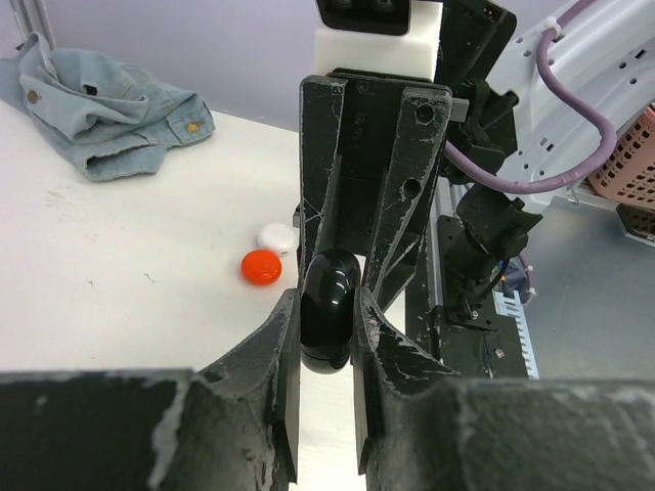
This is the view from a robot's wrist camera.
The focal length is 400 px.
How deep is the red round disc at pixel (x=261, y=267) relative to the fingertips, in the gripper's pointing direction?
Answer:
Approx. 20.3 centimeters.
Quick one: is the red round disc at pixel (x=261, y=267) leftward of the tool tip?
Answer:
Yes.
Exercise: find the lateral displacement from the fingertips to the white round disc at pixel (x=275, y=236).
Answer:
7.0 centimeters left.
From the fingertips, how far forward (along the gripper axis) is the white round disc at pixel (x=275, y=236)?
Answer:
Approx. 25.4 centimeters.
